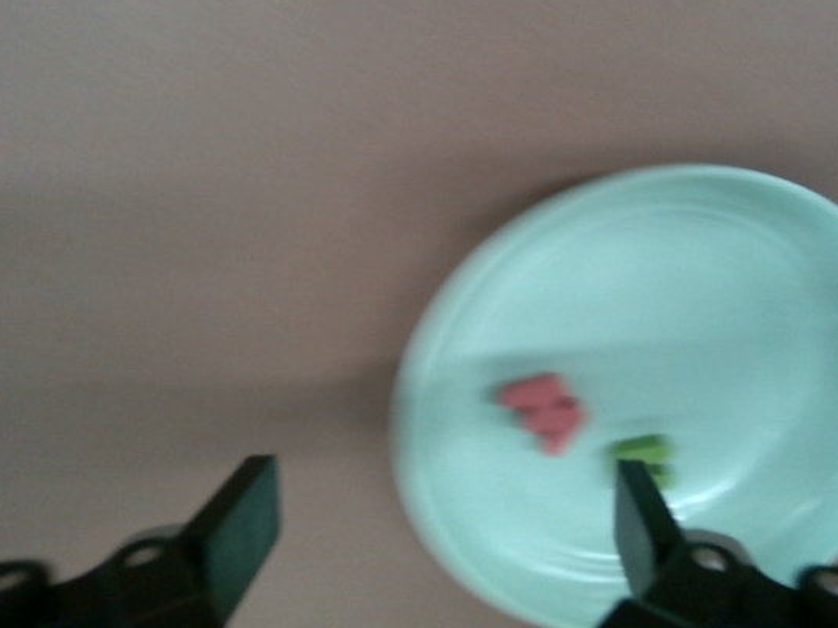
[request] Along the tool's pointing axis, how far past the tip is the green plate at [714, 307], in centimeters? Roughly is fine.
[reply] Around 8cm to go.
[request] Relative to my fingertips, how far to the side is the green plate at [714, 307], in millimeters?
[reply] Roughly 100mm right for the green plate at [714, 307].
